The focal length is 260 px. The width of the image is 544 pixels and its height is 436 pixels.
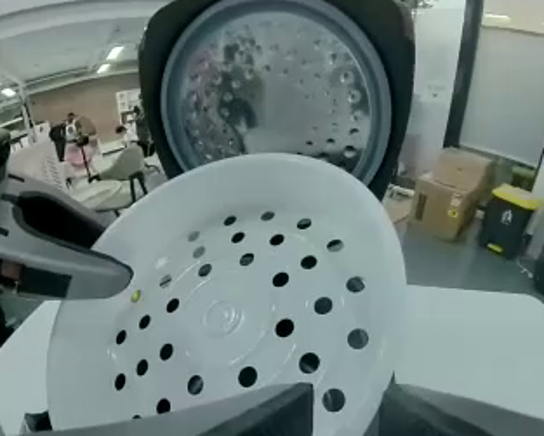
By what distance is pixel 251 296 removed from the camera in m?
0.152

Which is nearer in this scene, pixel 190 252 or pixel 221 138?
pixel 190 252

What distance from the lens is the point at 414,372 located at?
0.325 meters

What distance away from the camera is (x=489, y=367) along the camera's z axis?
29.3 cm

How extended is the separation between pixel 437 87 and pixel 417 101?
0.875ft

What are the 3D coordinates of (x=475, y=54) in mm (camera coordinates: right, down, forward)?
(1834, -1706, 1884)

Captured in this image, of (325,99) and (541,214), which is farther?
(541,214)

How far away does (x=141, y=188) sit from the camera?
2.054m

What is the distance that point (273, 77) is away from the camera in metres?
0.239

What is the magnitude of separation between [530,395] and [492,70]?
2.880m

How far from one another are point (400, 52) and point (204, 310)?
0.235 m

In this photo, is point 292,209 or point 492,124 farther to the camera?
point 492,124

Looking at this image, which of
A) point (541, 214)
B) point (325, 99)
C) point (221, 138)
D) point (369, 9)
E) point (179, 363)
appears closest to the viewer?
point (179, 363)

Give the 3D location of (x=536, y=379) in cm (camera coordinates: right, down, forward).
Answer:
(42.7, 26.8, 24.0)

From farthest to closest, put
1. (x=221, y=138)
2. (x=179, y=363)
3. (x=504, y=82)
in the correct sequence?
1. (x=504, y=82)
2. (x=221, y=138)
3. (x=179, y=363)

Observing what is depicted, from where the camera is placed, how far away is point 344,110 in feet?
0.753

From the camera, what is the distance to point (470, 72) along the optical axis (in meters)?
1.975

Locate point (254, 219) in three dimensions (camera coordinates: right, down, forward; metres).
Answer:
(-0.012, 0.001, 0.181)

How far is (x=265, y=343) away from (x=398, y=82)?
218 mm

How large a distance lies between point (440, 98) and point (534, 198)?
146.1 centimetres

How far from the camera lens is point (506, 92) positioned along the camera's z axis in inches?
69.25

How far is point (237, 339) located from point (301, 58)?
8.97 inches

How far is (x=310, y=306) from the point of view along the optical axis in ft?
0.437
